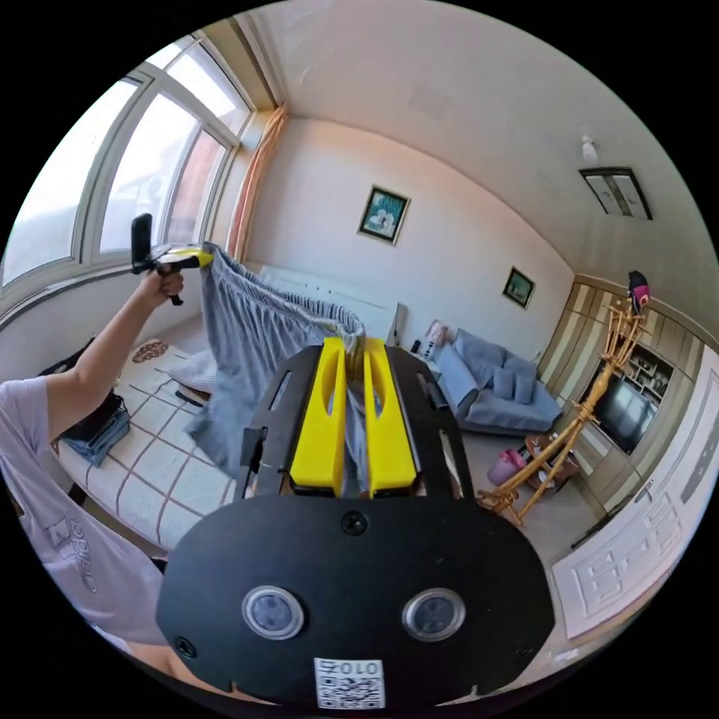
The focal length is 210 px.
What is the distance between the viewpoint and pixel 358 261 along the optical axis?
6.664 ft

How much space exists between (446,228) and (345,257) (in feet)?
3.850

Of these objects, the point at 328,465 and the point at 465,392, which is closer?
the point at 328,465

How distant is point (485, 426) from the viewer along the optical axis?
1936 mm

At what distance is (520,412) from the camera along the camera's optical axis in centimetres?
201.9

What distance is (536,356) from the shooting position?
106.15 inches

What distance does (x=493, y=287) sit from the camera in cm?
222.2

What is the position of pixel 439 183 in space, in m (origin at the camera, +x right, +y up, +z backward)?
(0.865, 1.989, -1.686)

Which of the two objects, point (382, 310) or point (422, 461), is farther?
point (382, 310)

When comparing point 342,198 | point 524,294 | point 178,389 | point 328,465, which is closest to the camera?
point 328,465

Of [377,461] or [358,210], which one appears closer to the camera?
[377,461]

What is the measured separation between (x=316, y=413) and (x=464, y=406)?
201.7cm

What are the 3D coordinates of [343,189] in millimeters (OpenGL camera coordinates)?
(-167, 1787, -1692)

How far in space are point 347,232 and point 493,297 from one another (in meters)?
1.909

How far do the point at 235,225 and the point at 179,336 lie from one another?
1157 mm

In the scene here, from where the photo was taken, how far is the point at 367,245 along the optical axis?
77.60 inches

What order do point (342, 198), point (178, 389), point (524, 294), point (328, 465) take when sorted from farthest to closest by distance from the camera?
1. point (524, 294)
2. point (342, 198)
3. point (178, 389)
4. point (328, 465)

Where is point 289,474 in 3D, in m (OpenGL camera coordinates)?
(-0.023, -0.035, -0.061)

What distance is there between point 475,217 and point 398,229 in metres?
0.968

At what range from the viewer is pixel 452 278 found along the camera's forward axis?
2.162 meters

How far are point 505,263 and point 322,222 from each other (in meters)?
2.242

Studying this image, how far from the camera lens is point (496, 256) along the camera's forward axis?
2.058 metres

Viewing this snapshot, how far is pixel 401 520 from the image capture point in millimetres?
45
